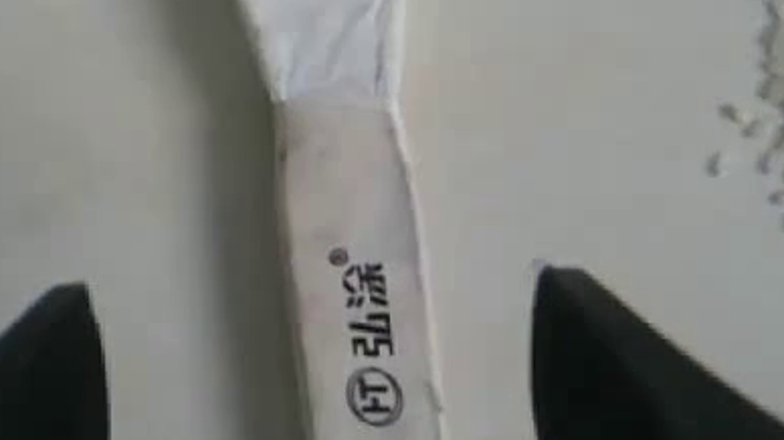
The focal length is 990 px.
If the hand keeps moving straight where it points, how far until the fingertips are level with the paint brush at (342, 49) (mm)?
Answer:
Along the tool axis, the paint brush at (342, 49) sits beyond the tool tip by 59 millimetres.
